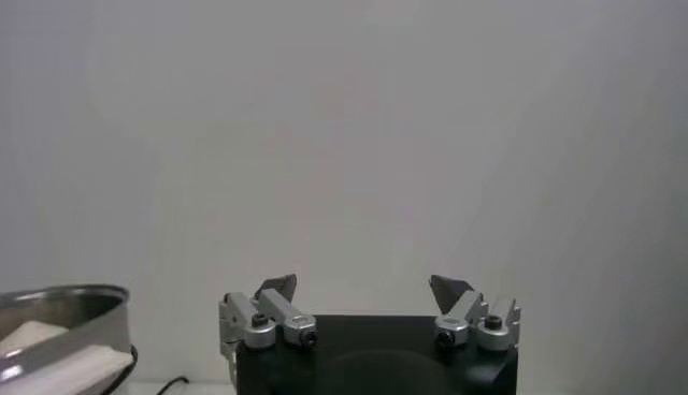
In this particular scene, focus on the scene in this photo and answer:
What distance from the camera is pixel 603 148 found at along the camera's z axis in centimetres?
46.7

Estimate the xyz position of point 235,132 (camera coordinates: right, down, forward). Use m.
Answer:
(-0.185, -0.114, 0.588)

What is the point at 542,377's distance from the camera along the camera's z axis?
0.499m

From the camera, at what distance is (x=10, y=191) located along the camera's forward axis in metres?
0.688

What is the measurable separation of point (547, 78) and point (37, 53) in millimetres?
884

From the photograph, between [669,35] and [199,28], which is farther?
[199,28]

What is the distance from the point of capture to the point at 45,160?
2.194 feet

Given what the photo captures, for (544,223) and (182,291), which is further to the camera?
(182,291)

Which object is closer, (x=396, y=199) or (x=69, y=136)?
(x=396, y=199)

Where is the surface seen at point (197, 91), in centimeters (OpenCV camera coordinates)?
(-25.7, -18.8, 60.6)

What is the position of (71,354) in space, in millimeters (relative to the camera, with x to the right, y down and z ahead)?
(-226, 125, 289)

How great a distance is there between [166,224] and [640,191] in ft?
2.359

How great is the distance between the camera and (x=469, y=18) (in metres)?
0.501

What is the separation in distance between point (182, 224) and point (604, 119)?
2.161 feet

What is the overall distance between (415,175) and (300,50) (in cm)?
26.8

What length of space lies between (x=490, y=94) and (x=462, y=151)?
87 mm

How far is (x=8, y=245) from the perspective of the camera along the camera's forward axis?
695 mm

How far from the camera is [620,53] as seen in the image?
46.0 centimetres

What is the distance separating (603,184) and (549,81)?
0.509 feet

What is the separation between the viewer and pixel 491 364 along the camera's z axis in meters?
0.134

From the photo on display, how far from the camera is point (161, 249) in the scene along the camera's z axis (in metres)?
0.624
